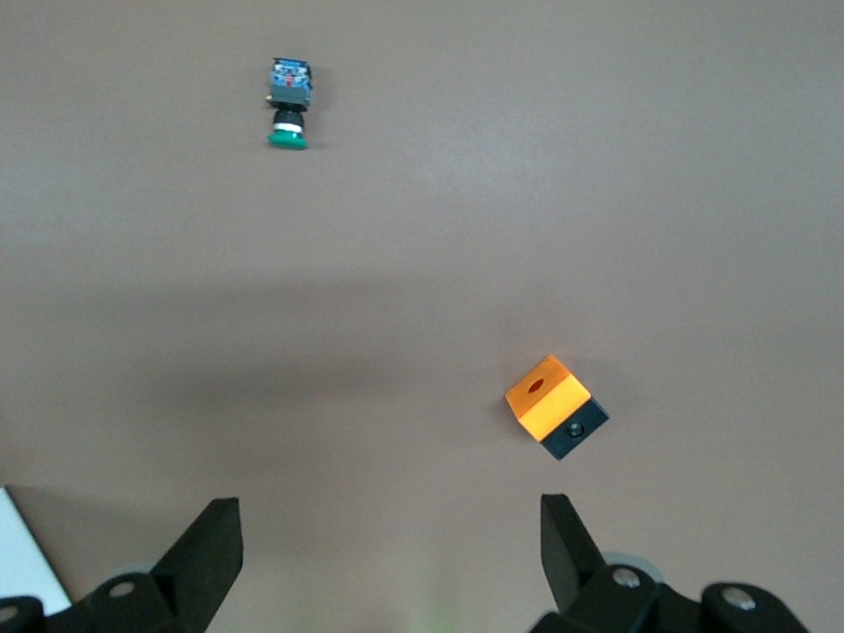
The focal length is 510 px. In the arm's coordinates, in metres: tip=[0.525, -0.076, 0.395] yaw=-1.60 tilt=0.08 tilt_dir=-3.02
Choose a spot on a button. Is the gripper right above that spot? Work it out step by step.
Button: at (288, 104)
Spot straight below the gripper: (406, 302)
Error right in the image: about -0.111 m
Error up in the image: about 0.201 m
Image right, in the arm's axes = (cos(yaw), sin(yaw)) = (cos(-1.60), sin(-1.60)) = (-0.029, -1.000)
Image up, in the arm's axes = (-sin(yaw), cos(yaw)) = (1.000, -0.029)
Move = error right * image right + error up * image up = -0.111 * (-0.029, -1.000) + 0.201 * (1.000, -0.029) = (0.204, 0.105) m
Target = tip + move = (0.525, -0.076) + (0.204, 0.105) = (0.729, 0.029) m
Length of the move = sqrt(0.204^2 + 0.105^2) = 0.229 m
Lined up (within 0.02 m)? 0.229 >= 0.02, so no
